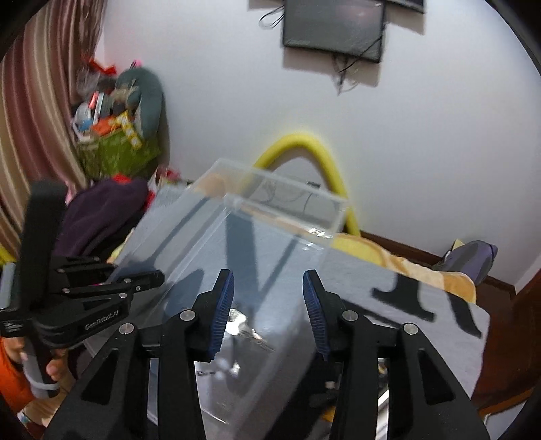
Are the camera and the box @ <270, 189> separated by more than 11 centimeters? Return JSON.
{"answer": true}
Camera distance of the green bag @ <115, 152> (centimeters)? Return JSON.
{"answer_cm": 93.6}
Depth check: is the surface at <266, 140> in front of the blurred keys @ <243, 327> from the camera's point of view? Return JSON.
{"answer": false}
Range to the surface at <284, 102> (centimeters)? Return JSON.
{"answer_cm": 85.4}
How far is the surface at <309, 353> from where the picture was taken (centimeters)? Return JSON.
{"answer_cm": 17.4}
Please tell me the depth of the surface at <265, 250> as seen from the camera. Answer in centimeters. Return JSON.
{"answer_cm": 25.0}
